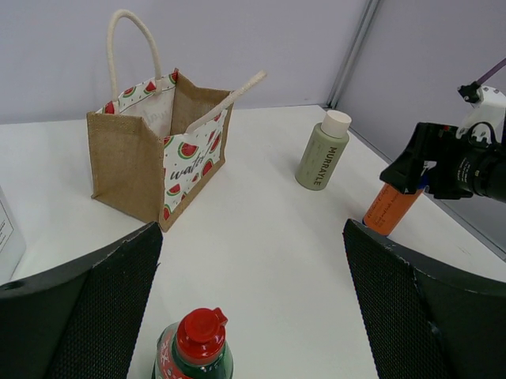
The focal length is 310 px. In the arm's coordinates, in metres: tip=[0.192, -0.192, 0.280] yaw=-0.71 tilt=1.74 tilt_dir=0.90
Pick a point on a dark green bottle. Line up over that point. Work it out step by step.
Dark green bottle: pixel (198, 347)
Going straight down, the gripper lands: below the picture
Error right in the picture: about -0.015 m
Error up in the picture: about -0.023 m, ignoring height (the point only appears above the landing spot because of the viewpoint)
Picture right, in the arm's axes = (cos(yaw), sin(yaw)) = (cos(-0.71), sin(-0.71)) = (0.758, -0.652)
Picture up, in the arm's axes = (-sin(yaw), cos(yaw)) = (0.652, 0.758)
Move = error right * picture right + error up * picture up = -0.015 * (0.758, -0.652) + (-0.023) * (0.652, 0.758) = (-0.026, -0.008) m
New position = tip + move = (0.192, -0.192) + (-0.026, -0.008) = (0.166, -0.200) m
Distance to move = sqrt((-0.026)^2 + (-0.008)^2) = 0.027 m
Lined up before moving (within 0.02 m)? 0.027 >= 0.02, so no
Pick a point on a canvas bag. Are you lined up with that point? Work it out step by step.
Canvas bag: pixel (127, 166)
Going straight down, the gripper lands: below the picture
Error right in the picture: about -0.143 m
Error up in the picture: about 0.252 m
Picture right, in the arm's axes = (cos(yaw), sin(yaw)) = (cos(-0.71), sin(-0.71)) = (0.758, -0.652)
Picture up, in the arm's axes = (-sin(yaw), cos(yaw)) = (0.652, 0.758)
Move = error right * picture right + error up * picture up = -0.143 * (0.758, -0.652) + 0.252 * (0.652, 0.758) = (0.056, 0.284) m
New position = tip + move = (0.192, -0.192) + (0.056, 0.284) = (0.248, 0.092) m
Distance to move = sqrt(0.056^2 + 0.284^2) = 0.289 m
Lined up (within 0.02 m)? 0.289 >= 0.02, so no
